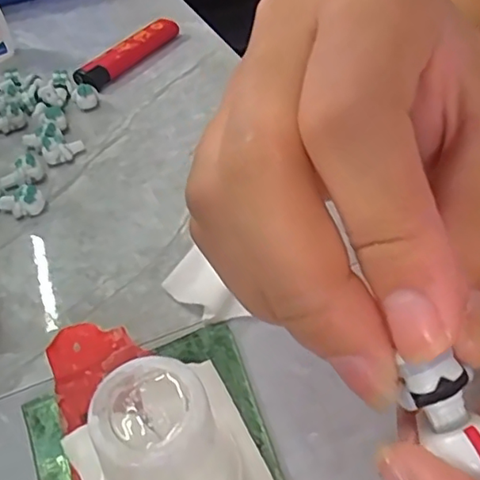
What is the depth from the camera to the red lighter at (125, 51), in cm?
34.3
